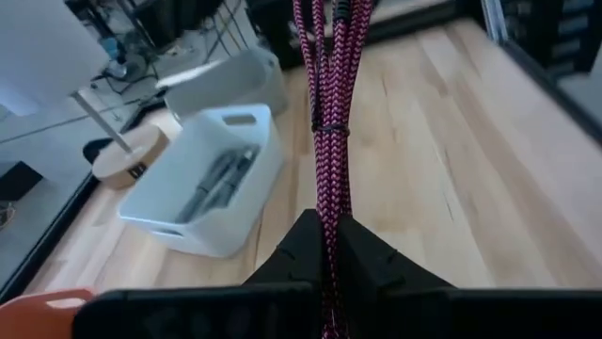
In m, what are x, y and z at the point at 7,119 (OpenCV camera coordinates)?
(-4.002, -0.717, 4.071)

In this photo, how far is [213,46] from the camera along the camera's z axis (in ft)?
11.78

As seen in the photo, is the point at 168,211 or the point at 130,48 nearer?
the point at 168,211

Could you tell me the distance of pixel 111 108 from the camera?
329.1 cm

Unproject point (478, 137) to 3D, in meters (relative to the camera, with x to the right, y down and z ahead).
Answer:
(0.206, -0.042, 0.357)

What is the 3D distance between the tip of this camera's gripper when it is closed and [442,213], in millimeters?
234

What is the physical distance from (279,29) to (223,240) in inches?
17.15

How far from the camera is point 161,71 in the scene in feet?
11.88

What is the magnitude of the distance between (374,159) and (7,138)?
186.78 inches

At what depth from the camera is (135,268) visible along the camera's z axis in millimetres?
389

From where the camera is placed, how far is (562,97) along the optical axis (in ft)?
1.17

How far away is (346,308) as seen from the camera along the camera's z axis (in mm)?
86

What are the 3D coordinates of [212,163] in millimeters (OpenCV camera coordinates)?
(-141, -14, 468)

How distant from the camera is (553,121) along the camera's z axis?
13.26 inches

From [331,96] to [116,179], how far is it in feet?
1.74

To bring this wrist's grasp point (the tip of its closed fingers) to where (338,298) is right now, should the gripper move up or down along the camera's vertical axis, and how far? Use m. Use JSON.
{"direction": "down", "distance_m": 0.019}

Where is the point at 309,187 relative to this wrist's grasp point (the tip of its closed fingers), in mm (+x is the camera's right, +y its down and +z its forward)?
(-2, 1, 278)

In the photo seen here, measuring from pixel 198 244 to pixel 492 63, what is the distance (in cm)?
47.2

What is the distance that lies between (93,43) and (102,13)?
13.928 ft

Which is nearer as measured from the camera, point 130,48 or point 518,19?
point 518,19

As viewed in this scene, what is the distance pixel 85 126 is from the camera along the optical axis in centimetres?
321.3

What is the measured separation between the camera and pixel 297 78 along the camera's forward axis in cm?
60.2

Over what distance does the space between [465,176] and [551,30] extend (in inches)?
17.57

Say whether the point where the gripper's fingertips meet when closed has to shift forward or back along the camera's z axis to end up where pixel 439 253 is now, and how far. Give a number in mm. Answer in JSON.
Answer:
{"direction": "forward", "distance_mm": 168}

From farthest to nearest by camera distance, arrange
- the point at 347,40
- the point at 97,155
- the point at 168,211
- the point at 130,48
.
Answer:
the point at 130,48, the point at 97,155, the point at 168,211, the point at 347,40

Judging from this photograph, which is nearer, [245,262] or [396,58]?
[245,262]

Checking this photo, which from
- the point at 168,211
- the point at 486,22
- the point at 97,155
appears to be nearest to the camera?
the point at 168,211
